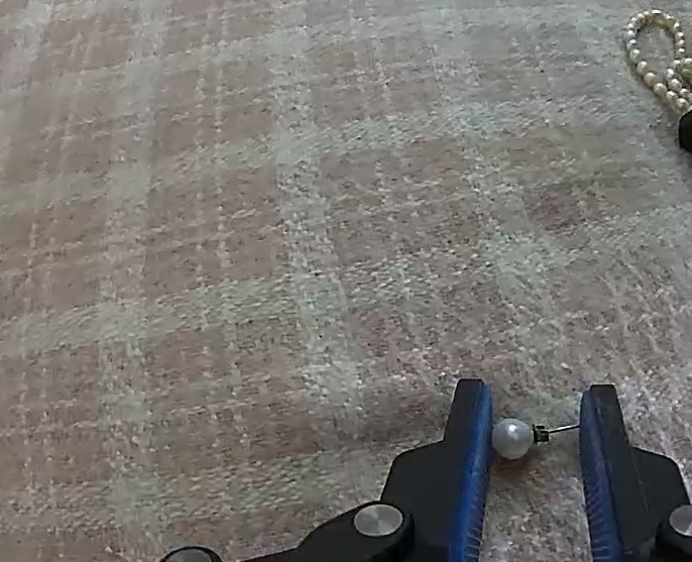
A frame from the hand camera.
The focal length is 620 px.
Is the camera closer to the earring located at 514,436 than to the spot at pixel 168,22? (Y/N)
Answer:
Y.
What's the depth to the spot at pixel 642,527, in centimeters? Round it.
Answer:
7 cm.
Which is at less depth: the spot at pixel 168,240 or the spot at pixel 39,75?
Answer:
The spot at pixel 168,240.
Can you tell how far the spot at pixel 617,414 is from the camera, in centimeters? Round it.
Answer:
10 cm.
Quick one: depth of the spot at pixel 466,80, in centimeters? Round it.
Answer:
16 cm.
Distance of the spot at pixel 673,49 from the lens, in centimeters? Round it.
Answer:
17 cm.
Give me the direct distance from the spot at pixel 642,527 to the earring located at 514,436. I need it in centimeters. Round it.
Answer:
4 cm.
